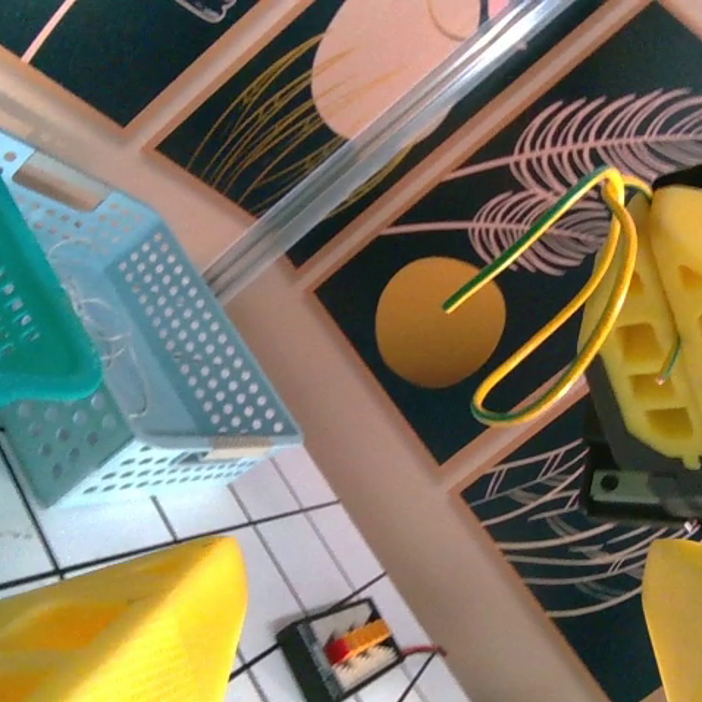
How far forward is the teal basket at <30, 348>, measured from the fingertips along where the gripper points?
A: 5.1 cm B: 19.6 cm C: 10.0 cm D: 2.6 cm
B
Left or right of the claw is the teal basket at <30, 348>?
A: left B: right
A
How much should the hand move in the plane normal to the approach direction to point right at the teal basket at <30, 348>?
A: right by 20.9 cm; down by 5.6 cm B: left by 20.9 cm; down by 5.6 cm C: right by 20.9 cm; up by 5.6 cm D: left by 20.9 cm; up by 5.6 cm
B
